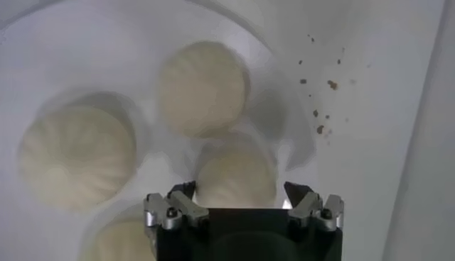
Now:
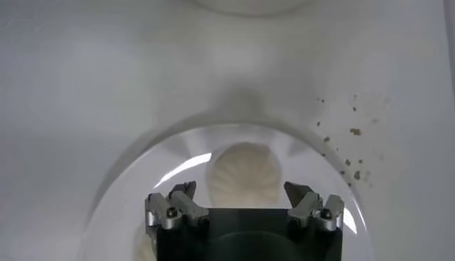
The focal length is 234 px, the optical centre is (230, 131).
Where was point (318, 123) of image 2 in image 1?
[300, 62]
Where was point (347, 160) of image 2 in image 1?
[315, 111]
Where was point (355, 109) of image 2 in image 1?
[339, 62]
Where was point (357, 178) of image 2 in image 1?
[319, 132]
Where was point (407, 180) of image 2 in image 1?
[361, 149]
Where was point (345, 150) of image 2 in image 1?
[318, 99]
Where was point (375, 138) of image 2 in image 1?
[347, 98]
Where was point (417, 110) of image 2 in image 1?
[391, 86]
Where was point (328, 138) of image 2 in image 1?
[305, 81]
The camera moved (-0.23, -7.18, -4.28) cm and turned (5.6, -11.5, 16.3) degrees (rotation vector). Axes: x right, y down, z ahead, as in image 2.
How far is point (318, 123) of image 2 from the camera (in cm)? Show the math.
In image 1: (300, 62)
Lens distortion: small
Without the rotation = (300, 62) rotated by (-5.6, 11.5, -16.3) degrees = (331, 58)
Shift in y = 58 - 123 = -65 px
Pixels from centre = 58 - 131 = -73 px
Depth = (focal length * move down - pixels from centre * move ahead) / shift = (234 * (-7.18) - (-73) * (-4.28)) / (-65) = (-1680.12 - 312.44) / (-65) = -1992.56 / (-65) = 30.7 cm
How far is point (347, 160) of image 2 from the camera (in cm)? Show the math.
In image 1: (315, 111)
Lens distortion: small
Without the rotation = (315, 111) rotated by (-5.6, 11.5, -16.3) degrees = (365, 101)
Shift in y = 101 - 160 = -59 px
Pixels from centre = 101 - 131 = -30 px
Depth = (focal length * move down - pixels from centre * move ahead) / shift = (234 * (-7.18) - (-30) * (-4.28)) / (-59) = (-1680.12 - 128.4) / (-59) = -1808.52 / (-59) = 30.7 cm
